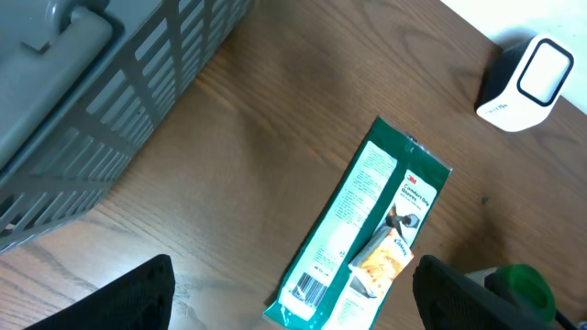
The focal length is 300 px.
(1) Of pixel (225, 198) and pixel (16, 103), which one is farther from the camera?
A) pixel (225, 198)
B) pixel (16, 103)
Solution: A
(2) Give me the depth of pixel (392, 115).
A) 0.298m
B) 0.646m
C) 0.203m
D) 0.439m
Solution: D
(3) Depth of pixel (62, 304) from the viewer?
A) 0.190m
B) 0.303m
Solution: B
(4) So how far away from us is pixel (2, 278) in this picture?
A) 0.028m
B) 0.061m
C) 0.133m
D) 0.292m
Solution: D
(5) Estimate how far from the lens pixel (530, 269) is.
A) 0.171m
B) 0.082m
C) 0.357m
D) 0.039m
Solution: C
(6) What is the Euclidean distance between pixel (16, 103) and pixel (225, 198)?
A) 0.510m
B) 0.140m
C) 0.267m
Solution: C
(7) Find the distance between pixel (334, 33) and the camera.
A) 0.428m
B) 0.866m
Solution: A
